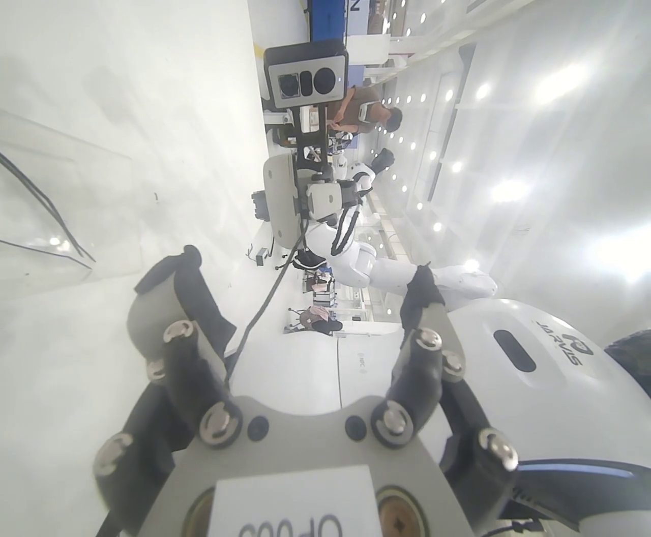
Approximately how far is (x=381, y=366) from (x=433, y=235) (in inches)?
226.00

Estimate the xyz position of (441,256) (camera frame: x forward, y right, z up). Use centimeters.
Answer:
(514.5, 291.1, 23.0)

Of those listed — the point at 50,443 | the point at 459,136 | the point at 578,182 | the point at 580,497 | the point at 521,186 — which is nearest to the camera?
the point at 50,443

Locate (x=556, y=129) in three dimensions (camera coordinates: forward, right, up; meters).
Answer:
(3.087, 3.312, 1.869)

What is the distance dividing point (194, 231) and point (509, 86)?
17.972 ft

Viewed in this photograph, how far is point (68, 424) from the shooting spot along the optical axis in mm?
179

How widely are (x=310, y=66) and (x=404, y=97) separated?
7.37 metres

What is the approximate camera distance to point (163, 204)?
27.5cm

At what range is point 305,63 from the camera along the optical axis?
17.8cm

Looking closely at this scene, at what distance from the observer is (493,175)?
12.951 ft

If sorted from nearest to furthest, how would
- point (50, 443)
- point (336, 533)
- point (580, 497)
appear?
point (336, 533) → point (50, 443) → point (580, 497)

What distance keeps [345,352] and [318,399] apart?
9.7 cm

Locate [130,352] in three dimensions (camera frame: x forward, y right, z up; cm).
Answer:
(23.3, -18.8, -8.8)

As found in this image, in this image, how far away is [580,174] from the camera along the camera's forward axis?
113.89 inches

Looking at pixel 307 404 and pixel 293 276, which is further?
pixel 293 276

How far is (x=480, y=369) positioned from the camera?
34.1 centimetres

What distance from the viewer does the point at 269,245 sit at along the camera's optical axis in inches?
119.97

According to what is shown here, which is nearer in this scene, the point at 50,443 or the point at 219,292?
the point at 50,443

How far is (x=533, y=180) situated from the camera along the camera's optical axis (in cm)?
338.1

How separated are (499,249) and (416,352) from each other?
197.56 inches

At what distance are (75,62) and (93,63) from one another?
0.02 metres

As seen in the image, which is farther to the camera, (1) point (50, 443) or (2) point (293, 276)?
(2) point (293, 276)

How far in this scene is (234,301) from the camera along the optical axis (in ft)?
6.83
